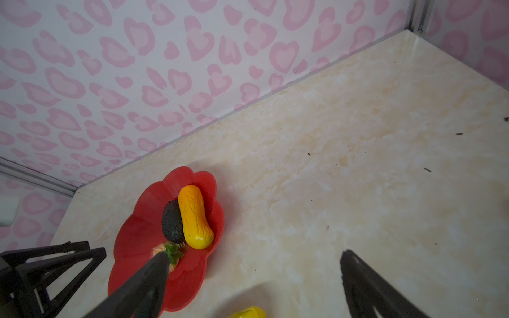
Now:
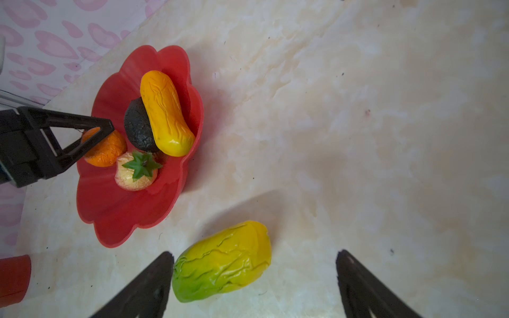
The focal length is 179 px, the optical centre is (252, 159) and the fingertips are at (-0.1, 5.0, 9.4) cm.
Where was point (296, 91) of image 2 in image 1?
[284, 206]
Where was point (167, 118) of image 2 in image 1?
[197, 220]
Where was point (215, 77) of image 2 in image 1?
[230, 188]
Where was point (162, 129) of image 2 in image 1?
[192, 228]
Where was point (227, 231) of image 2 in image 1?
[237, 315]
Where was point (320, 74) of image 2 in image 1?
[298, 198]
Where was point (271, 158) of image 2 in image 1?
[268, 254]
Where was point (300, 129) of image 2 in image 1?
[287, 234]
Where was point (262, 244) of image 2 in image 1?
out of view
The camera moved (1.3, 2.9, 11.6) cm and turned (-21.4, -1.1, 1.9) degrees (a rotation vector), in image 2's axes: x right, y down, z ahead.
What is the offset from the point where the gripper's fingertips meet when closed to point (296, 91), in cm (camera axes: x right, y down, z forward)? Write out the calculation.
Same point in image 1: (284, 206)
Lens distortion: small, but non-square pixels can throw off triangulation
Depth ≈ 19.9 cm
Right of the camera ≈ 4.8 cm
Down from the camera ≈ -7.2 cm
Offset = (right, down, depth) − fingertips = (4.8, -7.2, 19.9) − (-0.1, 5.0, 9.4) = (4.9, -12.2, 10.5) cm
Between the fingers? no
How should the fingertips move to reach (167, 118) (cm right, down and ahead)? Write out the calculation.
Same point in image 1: (197, 220)
Lens distortion: small
With the camera's turn undone = (197, 220) rotated by (21.4, 1.1, -1.9) degrees = (204, 152)
Shift in x = 204 − 167 = 37 px
Pixels from centre = 204 − 252 = -48 px
Depth = (focal length × move right − pixels from centre × move ahead) / shift = (179 × 1.3 − (-48) × 11.6) / 37 = (232.7 − (-556.8)) / 37 = 789.5 / 37 = 21.3 cm
Right of the camera ≈ -10.2 cm
Down from the camera ≈ -4.7 cm
Offset = (right, down, depth) − fingertips = (-10.2, -4.7, 21.3) − (-0.1, 5.0, 9.4) = (-10.1, -9.7, 11.9) cm
Between the fingers? no
